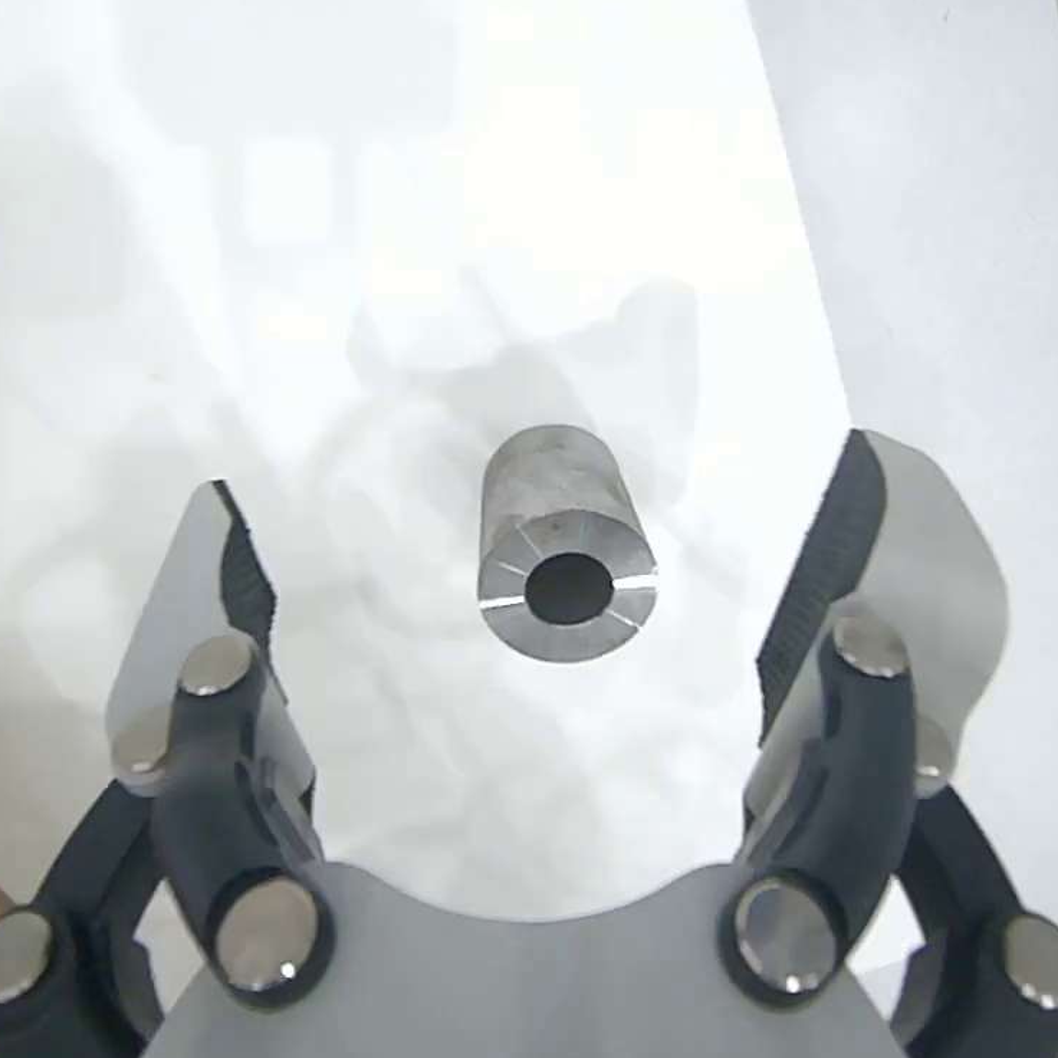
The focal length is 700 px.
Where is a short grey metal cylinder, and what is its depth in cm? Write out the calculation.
Pixel: (562, 555)
Opposite edges: (480, 544), (647, 544)
Size in the image = 647 − 480 = 167 px
Actual size ≈ 3.4 cm
Depth = focal length × actual size ÷ size in the image = 700 × 3.4 ÷ 167 = 14.3 cm
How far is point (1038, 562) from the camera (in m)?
0.964
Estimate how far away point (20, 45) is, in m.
0.140
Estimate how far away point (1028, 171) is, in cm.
77.2
